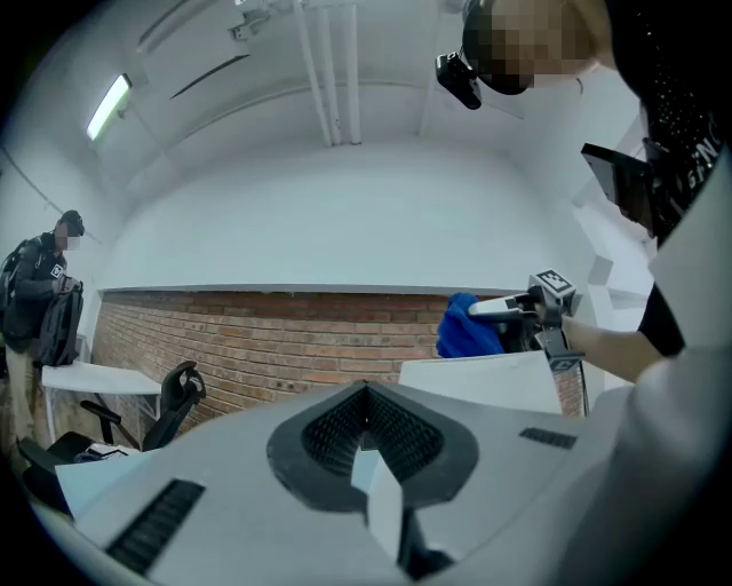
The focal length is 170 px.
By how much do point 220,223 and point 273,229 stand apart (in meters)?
0.510

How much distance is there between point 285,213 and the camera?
94.8 cm

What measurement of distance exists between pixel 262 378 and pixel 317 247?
0.727 metres

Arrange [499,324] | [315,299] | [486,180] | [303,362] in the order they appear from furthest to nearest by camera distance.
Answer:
[486,180]
[315,299]
[303,362]
[499,324]

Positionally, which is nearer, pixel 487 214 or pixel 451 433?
pixel 451 433

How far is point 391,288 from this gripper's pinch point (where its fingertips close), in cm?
69.9

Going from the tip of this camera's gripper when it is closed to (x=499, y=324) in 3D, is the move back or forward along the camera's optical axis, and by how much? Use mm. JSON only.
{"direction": "forward", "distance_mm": 130}

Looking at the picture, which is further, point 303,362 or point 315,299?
point 315,299

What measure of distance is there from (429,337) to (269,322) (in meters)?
0.838

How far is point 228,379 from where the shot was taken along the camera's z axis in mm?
743

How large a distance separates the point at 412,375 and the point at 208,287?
47.42 inches

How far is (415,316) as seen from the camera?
850mm

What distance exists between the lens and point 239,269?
32.17 inches

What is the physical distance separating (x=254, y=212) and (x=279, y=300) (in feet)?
2.110

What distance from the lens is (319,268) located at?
804 millimetres

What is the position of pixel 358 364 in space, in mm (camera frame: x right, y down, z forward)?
(-30, 327, 775)

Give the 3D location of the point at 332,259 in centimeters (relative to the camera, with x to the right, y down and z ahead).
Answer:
(-15.9, -17.4, 82.0)

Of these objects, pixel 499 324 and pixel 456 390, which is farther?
pixel 499 324

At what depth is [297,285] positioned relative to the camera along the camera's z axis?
0.793 metres

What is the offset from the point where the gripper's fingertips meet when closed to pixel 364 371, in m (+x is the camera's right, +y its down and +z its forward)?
(-0.011, 0.304, 0.654)

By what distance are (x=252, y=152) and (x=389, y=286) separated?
2045 millimetres

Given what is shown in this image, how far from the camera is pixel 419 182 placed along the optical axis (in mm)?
1033

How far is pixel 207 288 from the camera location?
2.762 ft

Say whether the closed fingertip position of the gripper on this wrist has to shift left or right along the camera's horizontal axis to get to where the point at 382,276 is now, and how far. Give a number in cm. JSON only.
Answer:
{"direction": "right", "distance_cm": 7.3}

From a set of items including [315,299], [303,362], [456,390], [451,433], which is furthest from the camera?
[315,299]

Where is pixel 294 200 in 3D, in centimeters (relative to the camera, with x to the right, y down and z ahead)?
(-45.3, -60.7, 98.5)

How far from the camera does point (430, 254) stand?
2.698 ft
